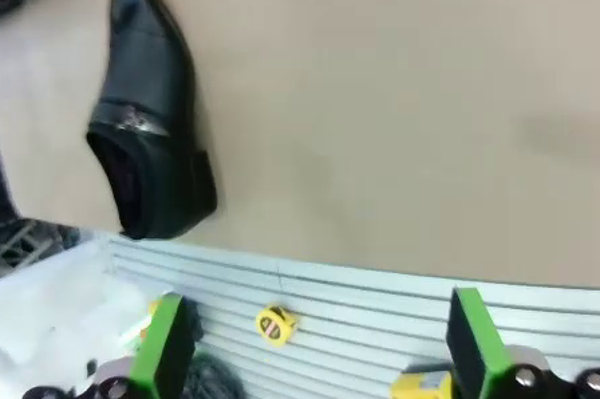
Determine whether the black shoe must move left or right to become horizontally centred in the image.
right

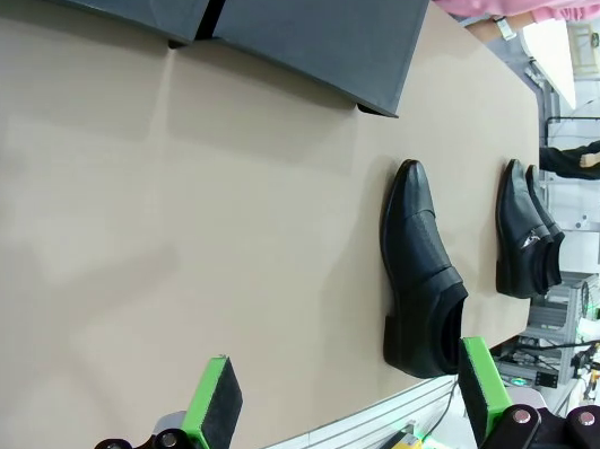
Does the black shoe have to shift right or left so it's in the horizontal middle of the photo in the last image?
left

